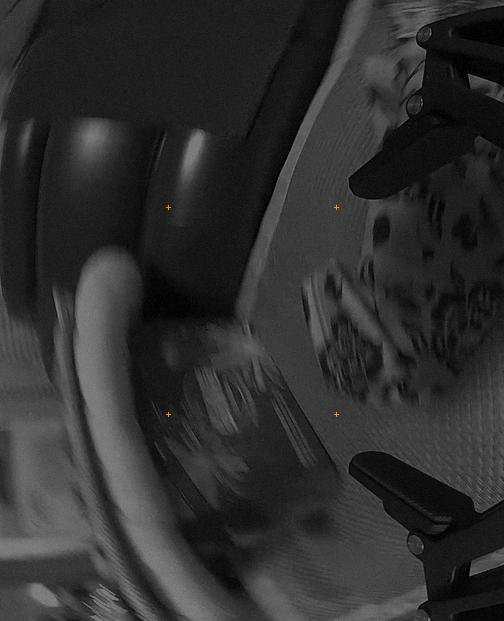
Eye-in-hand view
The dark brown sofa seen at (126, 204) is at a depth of 44.6 centimetres.
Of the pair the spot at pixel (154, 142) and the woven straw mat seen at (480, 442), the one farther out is the spot at pixel (154, 142).
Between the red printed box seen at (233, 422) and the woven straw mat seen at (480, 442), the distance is 25.1 centimetres.
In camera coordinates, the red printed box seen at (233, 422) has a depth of 31.4 centimetres.
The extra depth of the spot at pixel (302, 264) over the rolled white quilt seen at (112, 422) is 13.7 centimetres.
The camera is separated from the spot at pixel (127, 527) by 16.5 centimetres.
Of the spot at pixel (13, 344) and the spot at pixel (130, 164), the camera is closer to the spot at pixel (130, 164).
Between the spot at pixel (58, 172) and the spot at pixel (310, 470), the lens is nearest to the spot at pixel (310, 470).
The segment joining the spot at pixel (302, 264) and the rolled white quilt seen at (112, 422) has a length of 27.5 centimetres.
